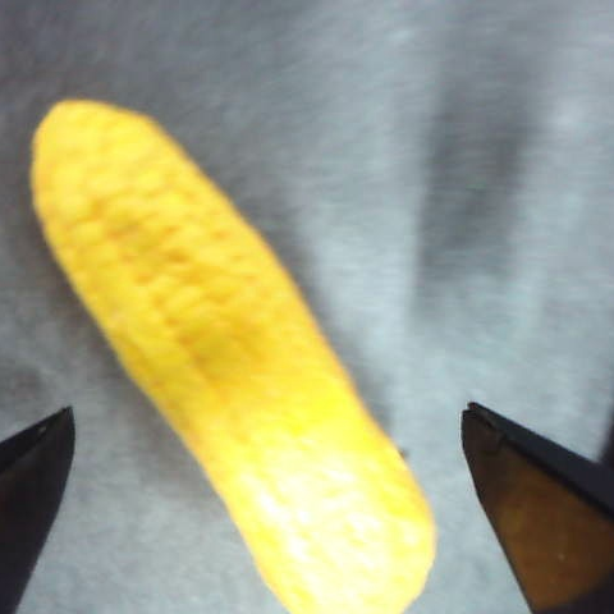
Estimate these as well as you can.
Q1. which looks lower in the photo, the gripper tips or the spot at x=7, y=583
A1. The spot at x=7, y=583

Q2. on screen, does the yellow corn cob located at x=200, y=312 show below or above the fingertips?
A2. Above

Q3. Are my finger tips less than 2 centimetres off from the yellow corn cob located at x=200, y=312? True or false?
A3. False

